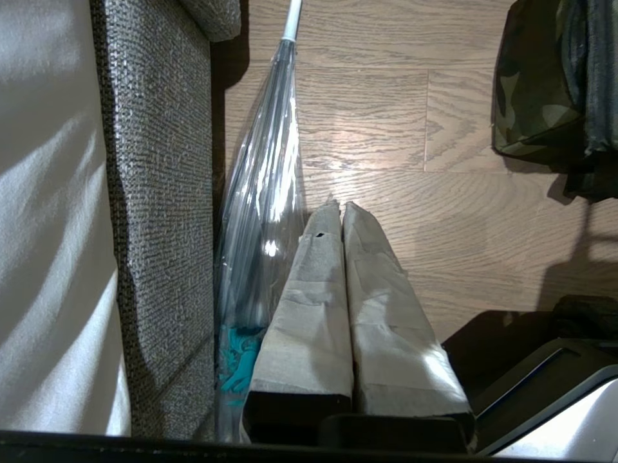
**What's farther from the viewpoint: the spot at (170, 81) or the spot at (362, 90)? Return JSON.**
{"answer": "spot at (362, 90)"}

**Of the two, the spot at (438, 156) and the spot at (610, 89), which is closest to the camera? Return JSON.**
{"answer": "spot at (610, 89)"}

**Between the spot at (254, 105) and the spot at (172, 431), which is nearer the lens? Return JSON.**
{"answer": "spot at (172, 431)"}

